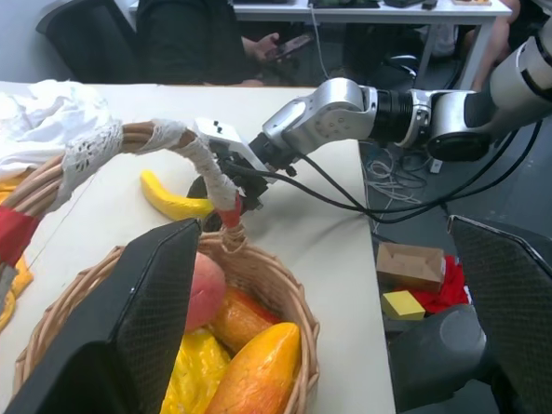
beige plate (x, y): Can't see any beige plate.
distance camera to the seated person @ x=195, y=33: 38.6 in.
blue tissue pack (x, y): Can't see any blue tissue pack.
